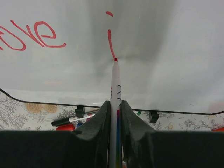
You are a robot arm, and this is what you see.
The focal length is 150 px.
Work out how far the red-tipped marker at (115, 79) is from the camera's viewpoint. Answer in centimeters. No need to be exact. 16 cm
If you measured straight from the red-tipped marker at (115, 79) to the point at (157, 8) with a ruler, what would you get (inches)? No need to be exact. 3 in
